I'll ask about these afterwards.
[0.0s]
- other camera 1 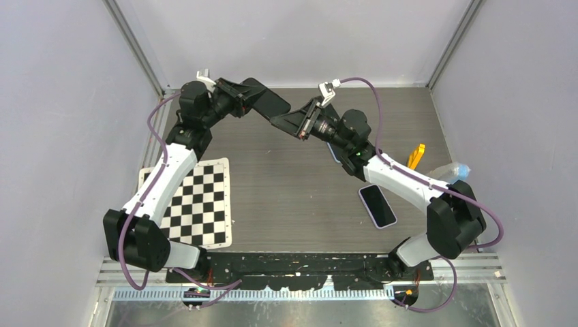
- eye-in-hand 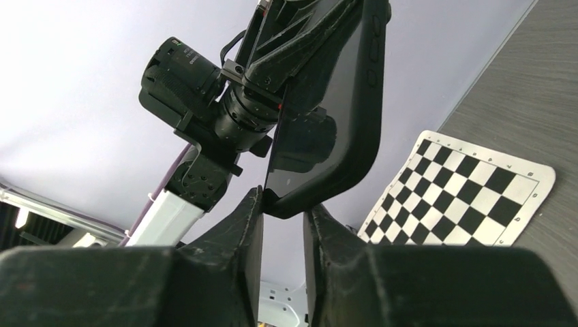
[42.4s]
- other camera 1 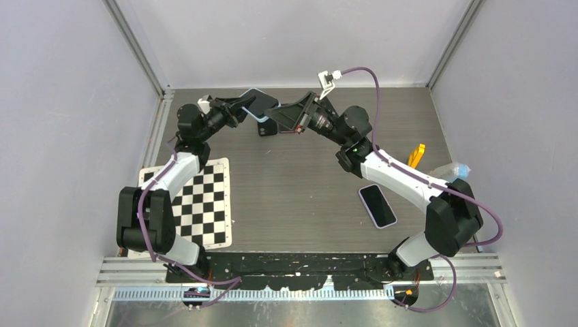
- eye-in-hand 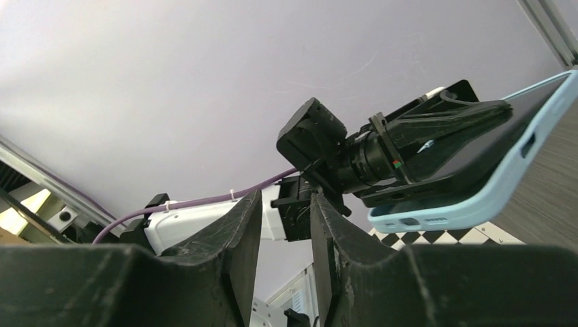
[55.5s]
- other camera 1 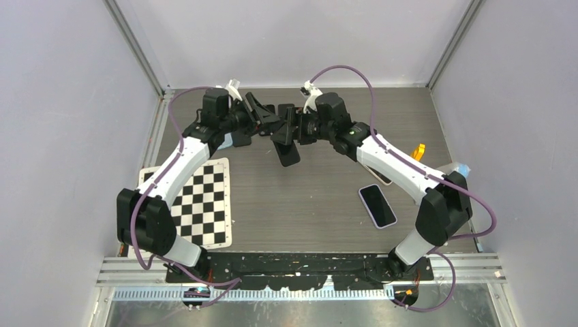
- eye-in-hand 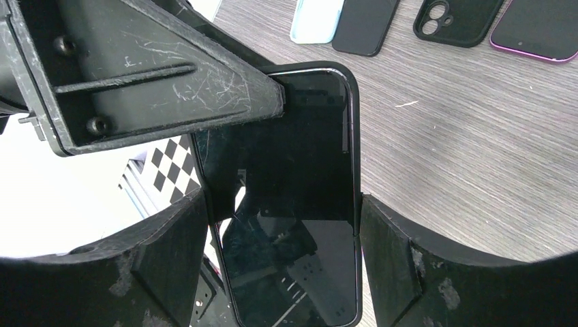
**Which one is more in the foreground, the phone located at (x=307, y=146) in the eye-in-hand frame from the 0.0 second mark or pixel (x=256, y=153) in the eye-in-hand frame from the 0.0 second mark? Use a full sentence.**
Comparing the phone located at (x=307, y=146) in the eye-in-hand frame from the 0.0 second mark with pixel (x=256, y=153) in the eye-in-hand frame from the 0.0 second mark, the nearer to the camera is the phone located at (x=307, y=146) in the eye-in-hand frame from the 0.0 second mark.

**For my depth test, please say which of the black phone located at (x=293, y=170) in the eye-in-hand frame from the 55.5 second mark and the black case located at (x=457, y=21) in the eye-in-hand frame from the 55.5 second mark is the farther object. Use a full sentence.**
Between the black case located at (x=457, y=21) in the eye-in-hand frame from the 55.5 second mark and the black phone located at (x=293, y=170) in the eye-in-hand frame from the 55.5 second mark, the one that lies farther from the camera is the black case.

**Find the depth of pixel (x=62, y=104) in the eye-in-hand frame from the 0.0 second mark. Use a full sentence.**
Pixel (x=62, y=104) in the eye-in-hand frame from the 0.0 second mark appears at a camera distance of 654 mm.

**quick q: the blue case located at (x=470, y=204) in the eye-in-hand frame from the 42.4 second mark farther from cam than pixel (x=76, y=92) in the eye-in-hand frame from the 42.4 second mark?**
no

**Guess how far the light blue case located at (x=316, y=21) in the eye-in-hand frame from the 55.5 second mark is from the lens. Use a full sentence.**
The z-distance from the camera to the light blue case located at (x=316, y=21) in the eye-in-hand frame from the 55.5 second mark is 425 mm.

